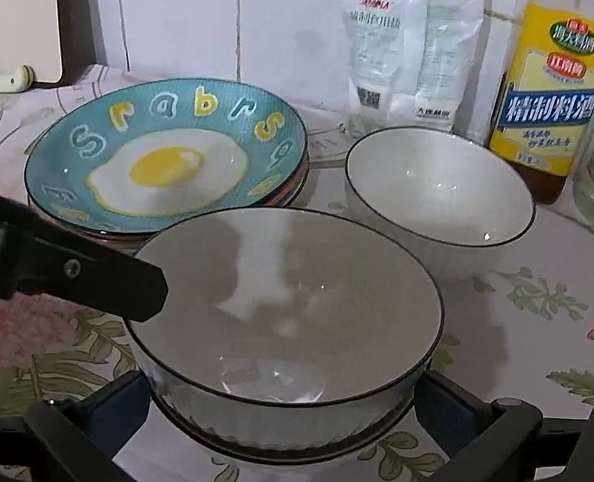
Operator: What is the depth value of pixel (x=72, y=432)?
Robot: about 73 mm
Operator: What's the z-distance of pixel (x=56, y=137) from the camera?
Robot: about 320 mm
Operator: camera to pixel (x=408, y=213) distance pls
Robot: about 322 mm
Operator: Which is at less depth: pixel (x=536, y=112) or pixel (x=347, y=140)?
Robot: pixel (x=536, y=112)
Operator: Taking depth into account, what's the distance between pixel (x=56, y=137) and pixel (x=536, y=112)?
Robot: about 367 mm
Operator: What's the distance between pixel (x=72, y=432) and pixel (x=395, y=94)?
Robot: about 354 mm
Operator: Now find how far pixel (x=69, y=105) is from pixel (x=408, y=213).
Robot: about 375 mm
